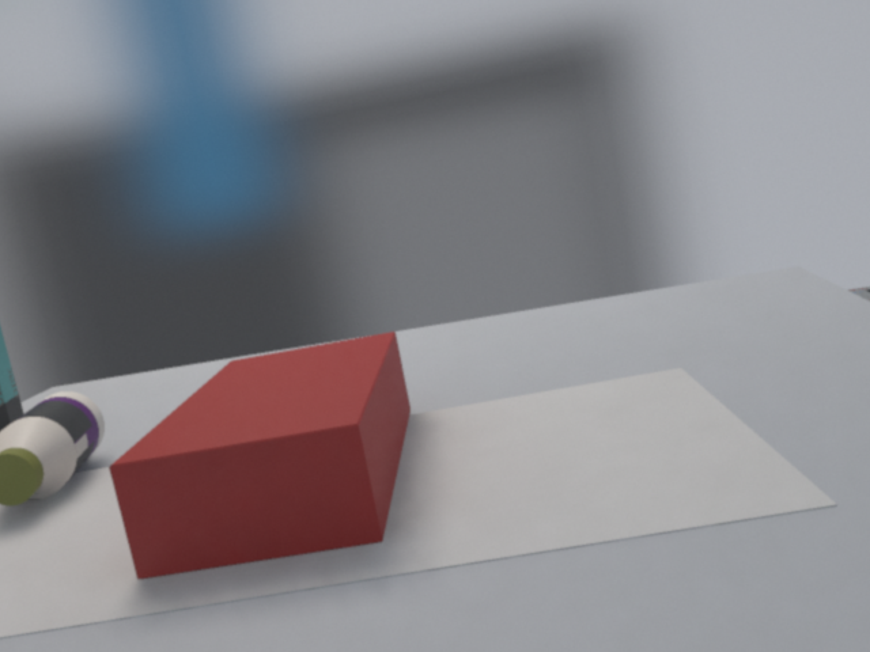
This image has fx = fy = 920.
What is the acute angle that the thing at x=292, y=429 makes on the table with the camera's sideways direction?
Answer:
roughly 88 degrees
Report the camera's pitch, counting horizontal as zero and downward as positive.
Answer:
roughly 10 degrees
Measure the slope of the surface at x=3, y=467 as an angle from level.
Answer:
roughly 90 degrees
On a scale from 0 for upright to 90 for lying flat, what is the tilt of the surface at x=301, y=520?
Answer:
roughly 0 degrees
